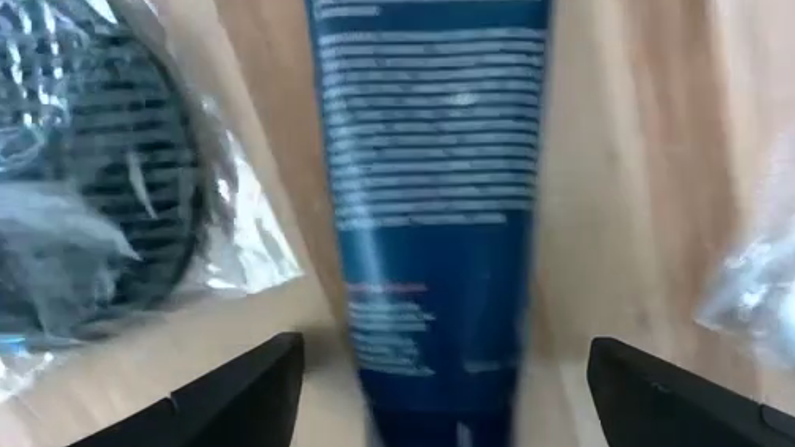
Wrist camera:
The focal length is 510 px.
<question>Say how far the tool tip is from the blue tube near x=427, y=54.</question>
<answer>6.2 centimeters</answer>
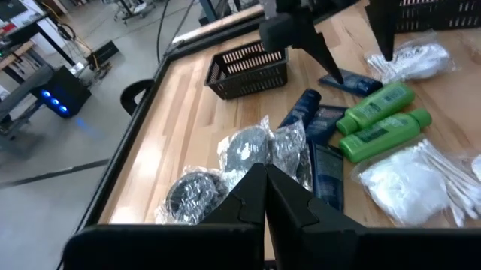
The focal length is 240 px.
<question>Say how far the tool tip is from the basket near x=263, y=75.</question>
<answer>33.4 centimeters</answer>
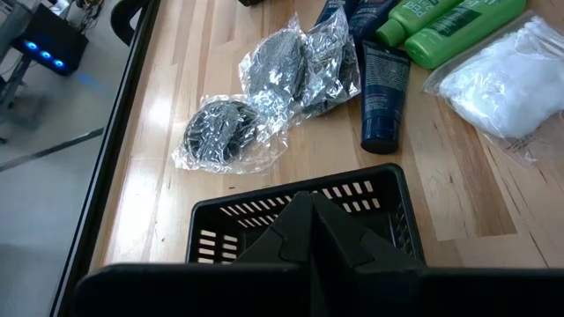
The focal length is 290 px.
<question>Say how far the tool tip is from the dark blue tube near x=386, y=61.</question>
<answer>18.1 centimeters</answer>
